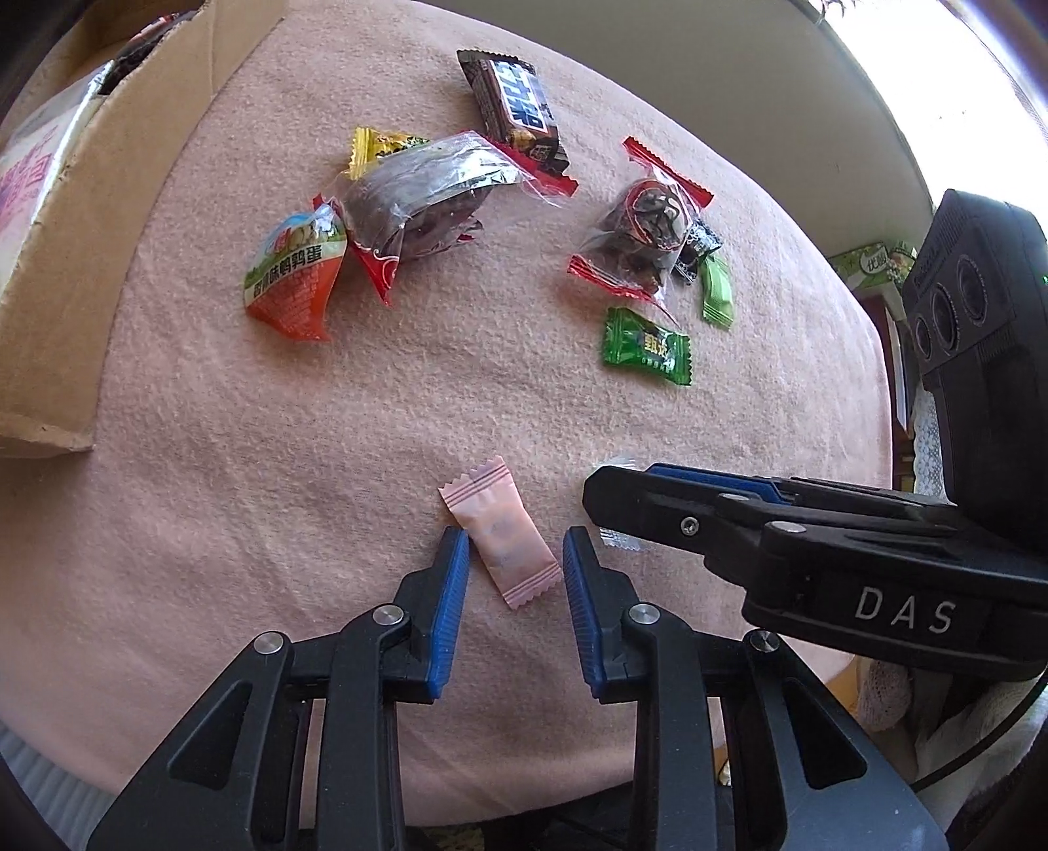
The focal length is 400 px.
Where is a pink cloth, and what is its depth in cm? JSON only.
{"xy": [262, 491], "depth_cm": 9.9}
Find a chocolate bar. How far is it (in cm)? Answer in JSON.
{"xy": [518, 105], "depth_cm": 12.5}
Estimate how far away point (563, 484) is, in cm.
13.9
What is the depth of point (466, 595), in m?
0.12
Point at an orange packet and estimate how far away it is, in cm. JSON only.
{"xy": [295, 275], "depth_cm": 9.3}
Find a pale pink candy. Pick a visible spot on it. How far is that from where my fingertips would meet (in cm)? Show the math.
Where the fingertips would meet: pixel (515, 539), depth ≈ 13.1 cm
Pale pink candy: pixel (502, 534), depth ≈ 12.3 cm
Forward = object depth - fingertip depth = 12.3 - 13.1 = -0.8 cm
Right of the fingertips ≈ -0.4 cm
Down from the fingertips ≈ -0.3 cm
Straight-line distance = sqrt(forward^2 + right^2 + down^2) = sqrt((-0.8)^2 + (-0.4)^2 + (-0.3)^2) = 0.9 cm
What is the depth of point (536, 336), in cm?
14.1
